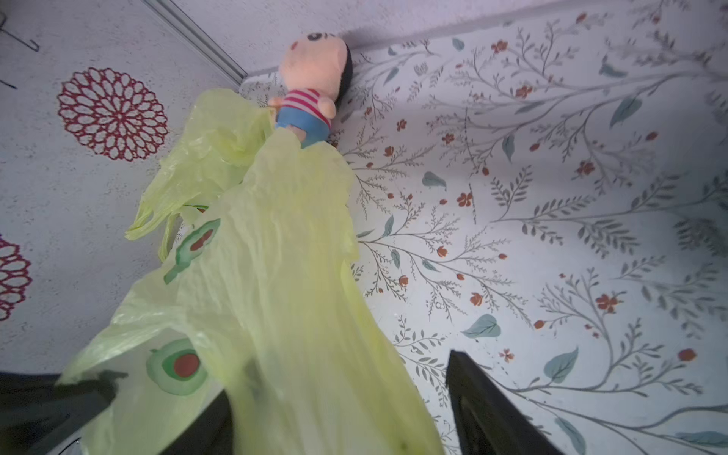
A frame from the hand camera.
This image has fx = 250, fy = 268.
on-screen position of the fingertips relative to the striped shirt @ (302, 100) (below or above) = below
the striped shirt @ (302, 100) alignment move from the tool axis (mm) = left 91 / up 71
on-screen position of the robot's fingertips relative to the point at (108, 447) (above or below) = above
